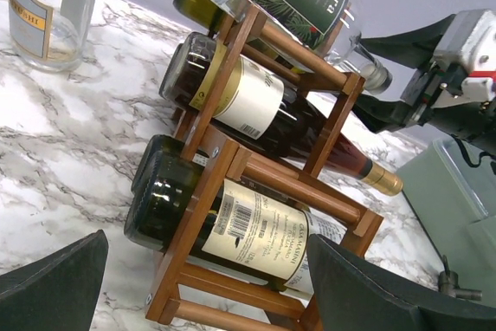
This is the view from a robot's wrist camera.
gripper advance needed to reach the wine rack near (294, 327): 0.8 cm
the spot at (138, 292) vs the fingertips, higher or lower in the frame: lower
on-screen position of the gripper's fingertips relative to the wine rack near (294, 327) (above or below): above
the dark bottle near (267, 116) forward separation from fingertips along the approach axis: 19.9 cm
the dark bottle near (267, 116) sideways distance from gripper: 5.3 cm to the right
